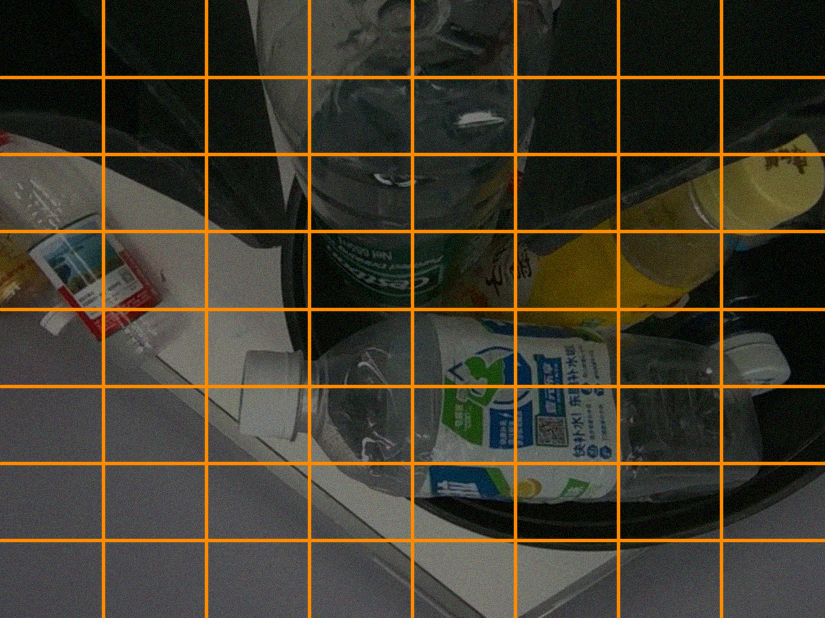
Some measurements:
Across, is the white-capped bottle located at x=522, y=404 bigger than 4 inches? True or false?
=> False
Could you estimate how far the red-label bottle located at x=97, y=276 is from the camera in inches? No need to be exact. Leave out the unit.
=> 17
